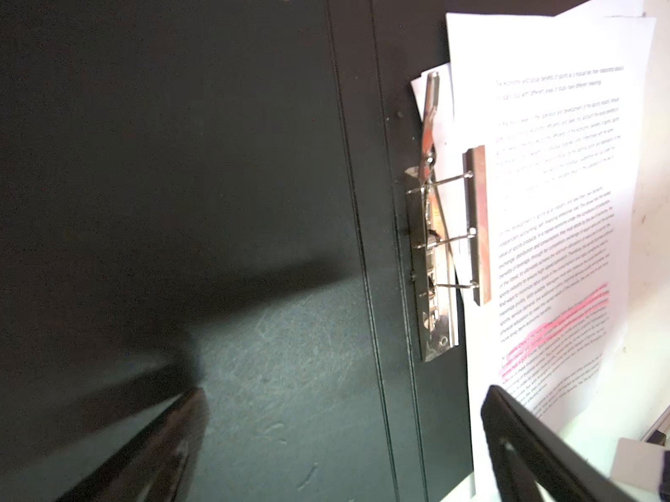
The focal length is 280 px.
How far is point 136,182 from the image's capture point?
0.288ft

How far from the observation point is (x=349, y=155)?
0.387 ft

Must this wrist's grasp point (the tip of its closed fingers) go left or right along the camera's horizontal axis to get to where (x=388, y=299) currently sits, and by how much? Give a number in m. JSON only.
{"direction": "right", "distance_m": 0.026}

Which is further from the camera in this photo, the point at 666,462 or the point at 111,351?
the point at 666,462

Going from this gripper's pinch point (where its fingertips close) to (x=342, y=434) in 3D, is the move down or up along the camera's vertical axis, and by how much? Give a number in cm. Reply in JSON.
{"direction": "down", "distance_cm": 3.7}

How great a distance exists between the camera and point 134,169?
0.285 feet

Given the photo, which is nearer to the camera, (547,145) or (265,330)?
(265,330)

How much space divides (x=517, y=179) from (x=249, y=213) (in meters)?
0.161

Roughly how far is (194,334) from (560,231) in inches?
9.52

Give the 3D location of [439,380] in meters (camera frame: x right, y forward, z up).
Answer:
(0.064, 0.170, -0.073)

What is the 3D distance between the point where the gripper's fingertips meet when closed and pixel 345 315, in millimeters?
43

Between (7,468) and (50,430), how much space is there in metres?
0.013

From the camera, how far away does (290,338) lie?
12.1 centimetres

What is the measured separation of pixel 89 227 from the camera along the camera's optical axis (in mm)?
85

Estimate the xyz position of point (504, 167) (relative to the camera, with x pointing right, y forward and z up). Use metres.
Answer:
(0.100, 0.163, 0.046)

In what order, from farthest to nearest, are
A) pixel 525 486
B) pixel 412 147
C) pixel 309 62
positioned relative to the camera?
pixel 412 147 > pixel 309 62 > pixel 525 486

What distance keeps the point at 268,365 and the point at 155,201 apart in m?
0.072

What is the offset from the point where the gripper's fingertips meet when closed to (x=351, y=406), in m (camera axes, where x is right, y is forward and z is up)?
(0.008, 0.047, -0.024)

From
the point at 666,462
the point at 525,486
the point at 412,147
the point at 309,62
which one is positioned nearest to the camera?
the point at 525,486

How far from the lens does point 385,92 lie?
120 mm

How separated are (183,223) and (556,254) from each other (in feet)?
0.794

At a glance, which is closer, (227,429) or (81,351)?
(81,351)

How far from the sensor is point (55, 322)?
85mm

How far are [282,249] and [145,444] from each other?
0.219 ft

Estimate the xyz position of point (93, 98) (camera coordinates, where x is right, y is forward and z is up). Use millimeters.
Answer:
(-68, 80, 41)

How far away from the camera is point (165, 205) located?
0.302 feet

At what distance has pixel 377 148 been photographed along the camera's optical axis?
123mm
